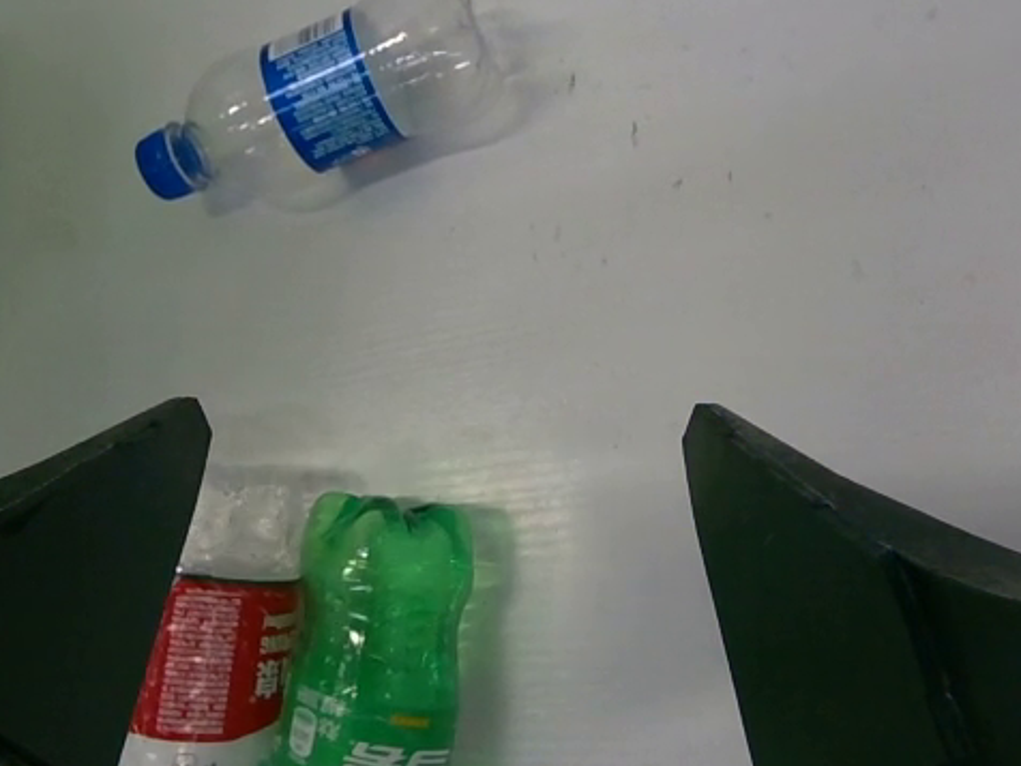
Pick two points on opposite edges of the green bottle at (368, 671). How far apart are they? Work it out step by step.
True span ≈ 5.5 cm
Opposite edges: (294, 659), (457, 686)
Span in the image = sqrt((457 - 294)^2 + (686 - 659)^2) = 165 px
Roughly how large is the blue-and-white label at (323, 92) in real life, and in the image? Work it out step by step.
True span ≈ 5.3 cm
Opposite edges: (299, 32), (351, 159)
Span in the image = sqrt((351 - 299)^2 + (159 - 32)^2) = 137 px
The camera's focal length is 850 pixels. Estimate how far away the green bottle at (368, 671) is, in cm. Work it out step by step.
Depth = focal length * true span / span in the image = 850 * 5.5 / 165 = 28.3 cm
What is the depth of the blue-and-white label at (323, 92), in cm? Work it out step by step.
Depth = focal length * true span / span in the image = 850 * 5.3 / 137 = 32.9 cm
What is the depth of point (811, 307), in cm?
31.0
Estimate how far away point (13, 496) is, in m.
0.098
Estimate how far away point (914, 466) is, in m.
0.288
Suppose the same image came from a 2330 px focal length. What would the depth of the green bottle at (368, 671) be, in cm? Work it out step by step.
Depth = focal length * true span / span in the image = 2330 * 5.5 / 165 = 77.7 cm
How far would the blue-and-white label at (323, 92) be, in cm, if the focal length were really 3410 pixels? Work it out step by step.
Depth = focal length * true span / span in the image = 3410 * 5.3 / 137 = 131.9 cm
